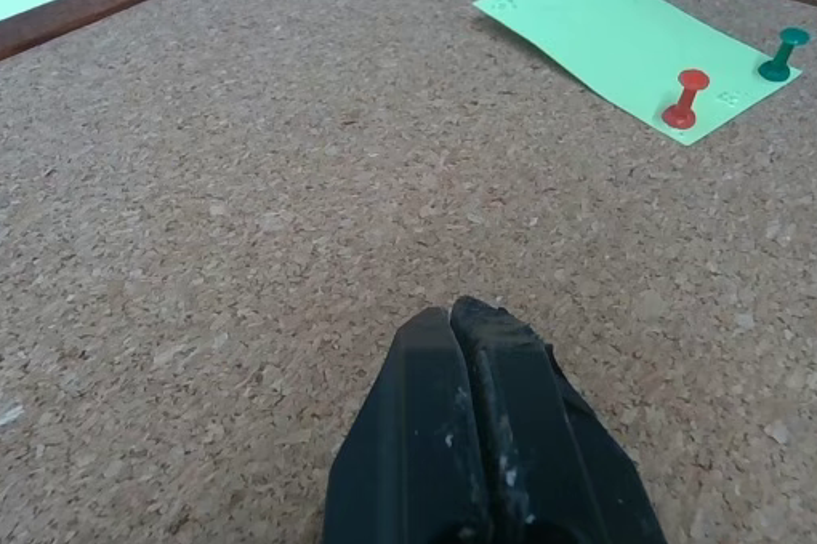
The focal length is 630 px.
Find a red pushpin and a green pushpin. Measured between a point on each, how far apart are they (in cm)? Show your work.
Red pushpin: at (686, 100), depth ≈ 14.6 cm
Green pushpin: at (776, 69), depth ≈ 16.2 cm
Offset in the image plane ≈ 3.4 cm
Depth offset = 16.2 - 14.6 = 1.6 cm
Straight-line distance = √(offset in the image plane² + depth offset²) = √(3.4² + 1.6²) = 3.8 cm
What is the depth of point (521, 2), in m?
0.19
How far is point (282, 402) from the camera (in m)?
0.10
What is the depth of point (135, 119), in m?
0.15
